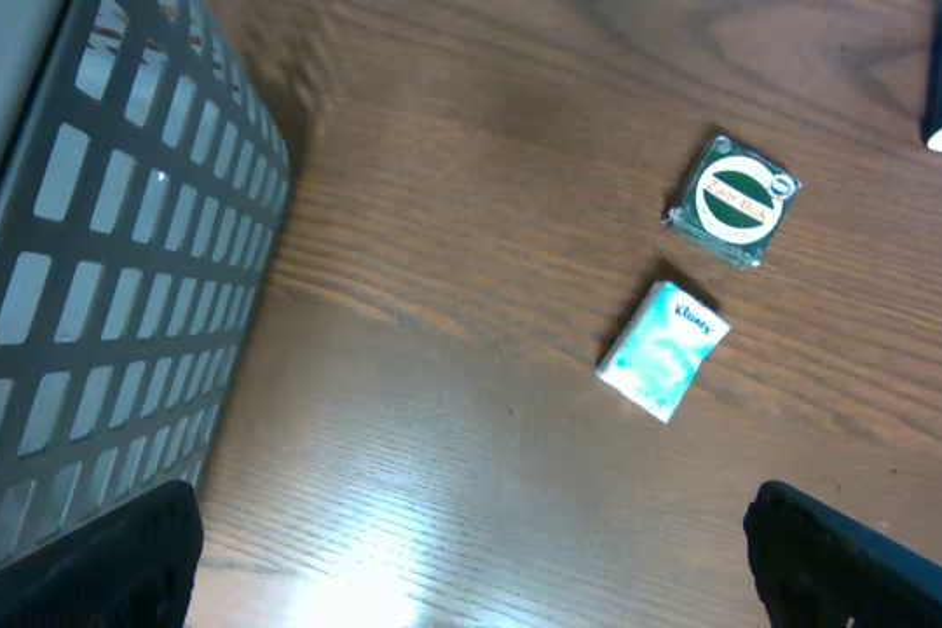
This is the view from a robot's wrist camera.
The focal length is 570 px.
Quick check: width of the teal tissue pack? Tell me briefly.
Approximately 5.0cm.
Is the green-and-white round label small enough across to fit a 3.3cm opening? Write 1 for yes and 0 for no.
0
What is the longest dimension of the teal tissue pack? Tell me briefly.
Roughly 7.4cm.
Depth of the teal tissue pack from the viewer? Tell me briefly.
Around 34.8cm.
